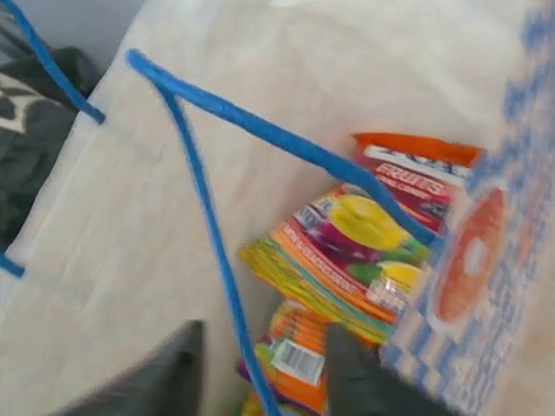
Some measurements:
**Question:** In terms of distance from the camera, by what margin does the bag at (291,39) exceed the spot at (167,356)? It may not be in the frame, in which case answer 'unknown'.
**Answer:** 20.7 cm

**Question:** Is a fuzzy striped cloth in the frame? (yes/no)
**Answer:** no

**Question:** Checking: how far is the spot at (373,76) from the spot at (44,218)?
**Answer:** 20.5 cm

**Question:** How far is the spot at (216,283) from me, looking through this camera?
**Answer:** 33.8 cm

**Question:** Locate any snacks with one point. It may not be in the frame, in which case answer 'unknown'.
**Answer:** (347,252)

